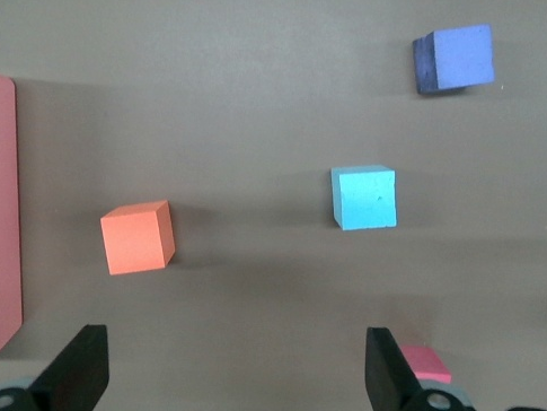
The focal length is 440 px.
Where is the block @ (x=135, y=229) left-right relative to the gripper fingers, and how far? [centimeters] Count left as positive.
12.7
In image terms, is the light blue foam cube @ (x=364, y=190) left of the end effector? (Y/N)
N
what depth is the block @ (x=135, y=229) at
[centimeters]
45.8
